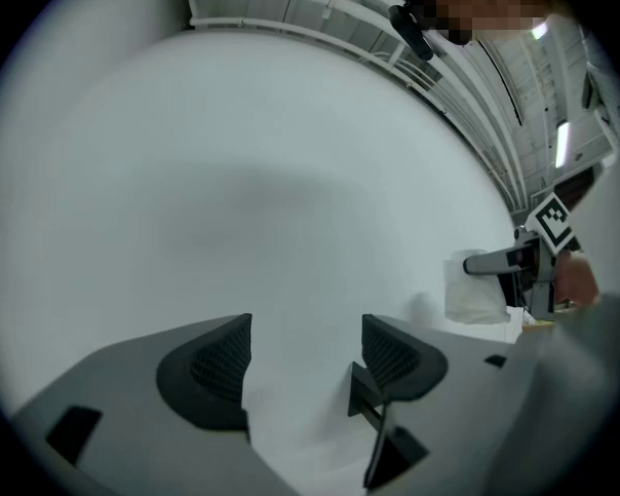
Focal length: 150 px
Query: Which has the lower depth value, point column 443, row 238 or point column 416, row 308? Use a full sentence.
Result: The nearer to the camera, of point column 443, row 238 and point column 416, row 308, is point column 416, row 308.
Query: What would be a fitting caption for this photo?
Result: A gripper's open jaws in front of a plain pale surface.
Query: Nearer to camera: point column 284, row 329, or point column 287, row 214? Use a full sentence.
Result: Of point column 287, row 214 and point column 284, row 329, the one nearer the lens is point column 284, row 329.
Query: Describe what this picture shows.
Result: A fisheye view shows two grey gripper jaws with black ridged pads before a blank whitish surface, with another device bearing a black-and-white square marker at the right and pipes and lights overhead.
Query: does the point at column 234, row 186 sit further than 0.27 meters away from the lens
Result: no
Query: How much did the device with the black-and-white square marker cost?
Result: The photo doesn't show its price, so I can't tell.
